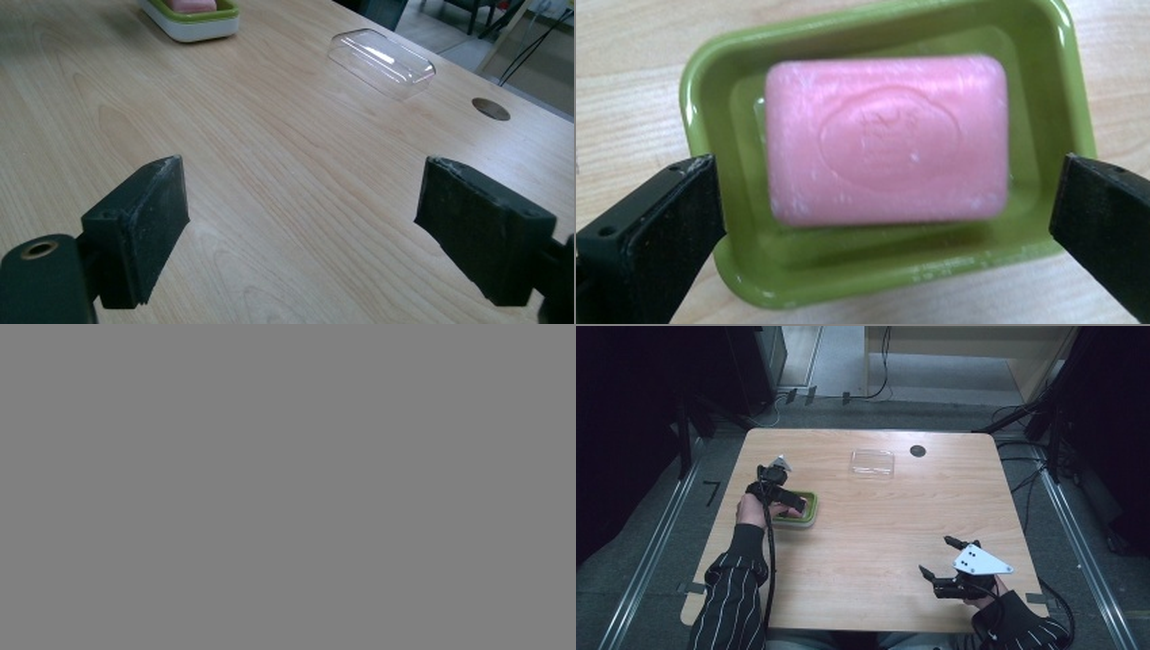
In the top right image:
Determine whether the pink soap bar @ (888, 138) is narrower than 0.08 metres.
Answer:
yes
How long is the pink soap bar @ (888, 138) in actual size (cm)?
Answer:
Around 7.4 centimetres, longest side.
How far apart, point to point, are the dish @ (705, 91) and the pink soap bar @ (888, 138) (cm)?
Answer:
My estimate is 6.2 centimetres.
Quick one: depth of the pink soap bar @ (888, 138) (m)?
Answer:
The pink soap bar @ (888, 138) sits about 0.102 metres away.
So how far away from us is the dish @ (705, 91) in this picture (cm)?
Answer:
11.3 centimetres, roughly.
